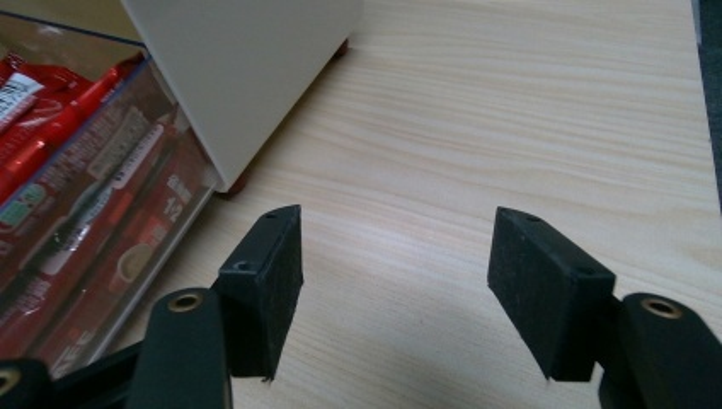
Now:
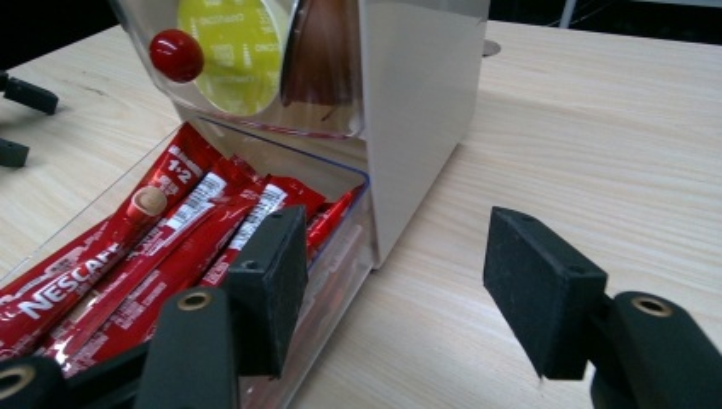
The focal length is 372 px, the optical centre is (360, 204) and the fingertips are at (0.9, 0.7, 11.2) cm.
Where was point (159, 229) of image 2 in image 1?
out of view
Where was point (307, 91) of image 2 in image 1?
out of view
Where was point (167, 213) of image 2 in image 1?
out of view
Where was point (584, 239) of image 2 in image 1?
[488, 141]
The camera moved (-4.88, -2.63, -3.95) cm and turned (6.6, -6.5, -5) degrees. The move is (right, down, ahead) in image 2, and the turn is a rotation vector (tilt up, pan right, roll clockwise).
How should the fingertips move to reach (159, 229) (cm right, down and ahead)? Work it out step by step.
Same point in image 1: out of view, so can't triangulate
Estimated depth ≈ 17.2 cm
Right of the camera = (x - centre x) * depth / focal length = (159 - 360) * 17.2 / 372 = -9.3 cm
Down from the camera = (y - centre y) * depth / focal length = (229 - 204) * 17.2 / 372 = 1.2 cm
Offset = (right, down, depth) - fingertips = (-9.3, 1.2, 17.2) - (0.9, 0.7, 11.2) = (-10.2, 0.5, 6.0) cm
Between the fingers? no
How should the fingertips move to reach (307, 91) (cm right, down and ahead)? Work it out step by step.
Same point in image 1: out of view, so can't triangulate
Estimated depth ≈ 13.5 cm
Right of the camera = (x - centre x) * depth / focal length = (307 - 360) * 13.5 / 372 = -1.9 cm
Down from the camera = (y - centre y) * depth / focal length = (91 - 204) * 13.5 / 372 = -4.1 cm
Offset = (right, down, depth) - fingertips = (-1.9, -4.1, 13.5) - (0.9, 0.7, 11.2) = (-2.8, -4.8, 2.3) cm
Between the fingers? no
